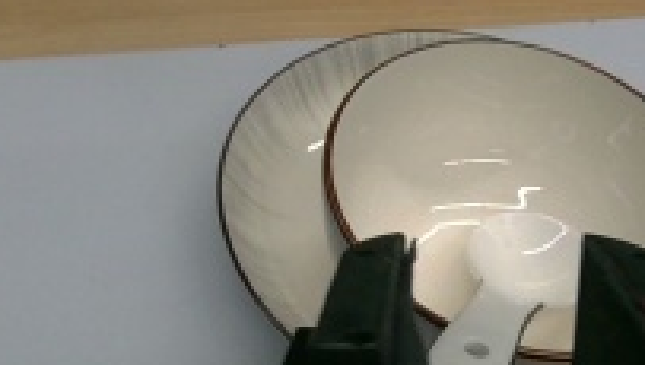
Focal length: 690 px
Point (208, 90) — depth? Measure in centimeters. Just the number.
30.8
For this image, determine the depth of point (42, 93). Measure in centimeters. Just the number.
29.7
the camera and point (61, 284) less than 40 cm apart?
Yes
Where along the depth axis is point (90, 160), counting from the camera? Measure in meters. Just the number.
0.275
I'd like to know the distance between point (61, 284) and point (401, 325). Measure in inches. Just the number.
7.0
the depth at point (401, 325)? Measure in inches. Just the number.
3.4
